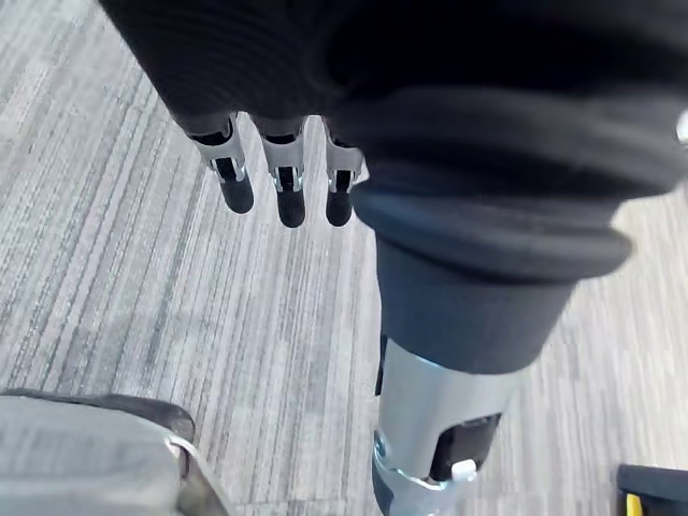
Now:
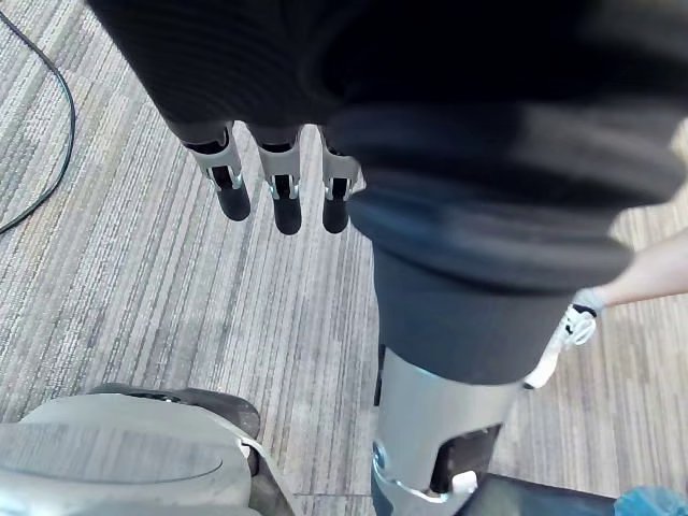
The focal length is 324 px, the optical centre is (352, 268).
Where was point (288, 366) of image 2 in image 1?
[229, 367]
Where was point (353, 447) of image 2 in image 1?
[296, 451]
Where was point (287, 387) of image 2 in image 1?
[227, 390]
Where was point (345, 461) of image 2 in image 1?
[288, 466]
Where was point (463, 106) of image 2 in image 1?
on the gripper
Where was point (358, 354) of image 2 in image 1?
[306, 354]
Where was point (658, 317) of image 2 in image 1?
[588, 319]
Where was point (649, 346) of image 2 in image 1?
[580, 345]
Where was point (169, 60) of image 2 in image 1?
on the gripper
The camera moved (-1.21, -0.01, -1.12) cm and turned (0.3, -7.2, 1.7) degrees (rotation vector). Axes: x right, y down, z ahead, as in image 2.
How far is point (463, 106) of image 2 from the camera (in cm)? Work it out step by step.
Match in image 1: it moves with the camera, so can't triangulate
Depth ~ 5.1 cm
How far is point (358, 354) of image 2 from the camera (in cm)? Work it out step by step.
Match in image 1: (306, 354)
Lens distortion: small
Corrected for the turn = (306, 354) rotated by (-0.3, 7.2, -1.7) degrees = (350, 356)
Shift in x = 350 - 358 = -8 px, too small to triangulate
Depth ~ 47.3 cm
